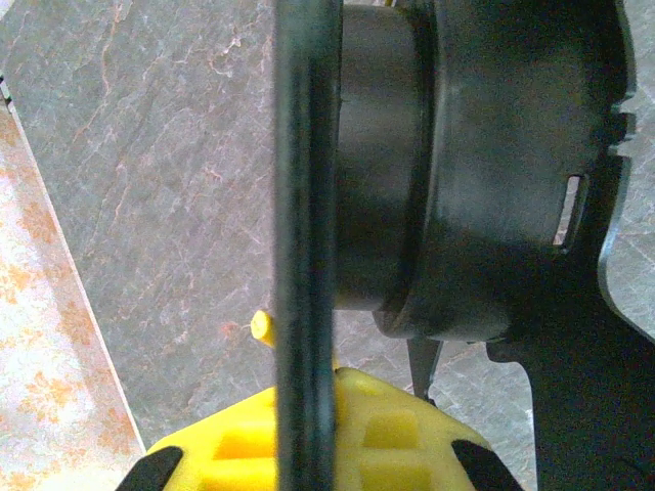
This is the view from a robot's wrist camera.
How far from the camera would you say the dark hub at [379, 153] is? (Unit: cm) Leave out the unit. 9.0
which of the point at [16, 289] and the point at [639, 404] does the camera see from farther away point at [16, 289]
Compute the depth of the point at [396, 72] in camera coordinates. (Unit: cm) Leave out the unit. 9.0
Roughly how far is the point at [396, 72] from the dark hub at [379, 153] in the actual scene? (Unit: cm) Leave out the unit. 1.9
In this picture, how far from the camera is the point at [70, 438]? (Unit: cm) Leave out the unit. 44.8
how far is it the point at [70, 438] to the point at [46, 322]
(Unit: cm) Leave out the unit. 13.6
